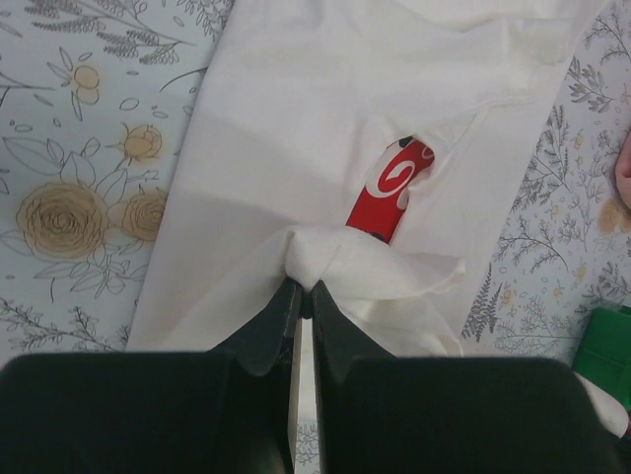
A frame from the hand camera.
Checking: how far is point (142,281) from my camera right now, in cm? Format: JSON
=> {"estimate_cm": 21.6}
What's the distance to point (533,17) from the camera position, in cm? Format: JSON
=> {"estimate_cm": 30.4}
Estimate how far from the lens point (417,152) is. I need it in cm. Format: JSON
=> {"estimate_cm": 28.1}
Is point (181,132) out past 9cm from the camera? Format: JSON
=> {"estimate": true}
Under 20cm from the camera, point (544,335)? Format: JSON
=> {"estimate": false}
